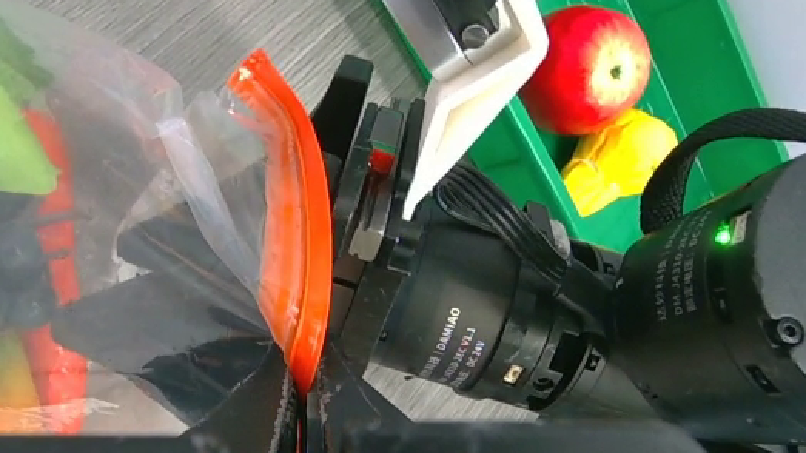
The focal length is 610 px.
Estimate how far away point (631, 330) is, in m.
0.160
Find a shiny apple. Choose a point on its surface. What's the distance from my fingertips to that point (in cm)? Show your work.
Where the fingertips would meet: at (308, 334), depth ≈ 14.9 cm
Shiny apple: at (591, 65), depth ≈ 35.3 cm
Ahead = object depth − fingertip depth = 35.3 − 14.9 = 20.4 cm
Right of the fingertips ≈ 16.2 cm
Down from the fingertips ≈ -13.3 cm
Distance = √(ahead² + right² + down²) = √(20.4² + 16.2² + (-13.3)²) = 29.2 cm
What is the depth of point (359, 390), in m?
0.100
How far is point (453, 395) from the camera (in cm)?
38.5
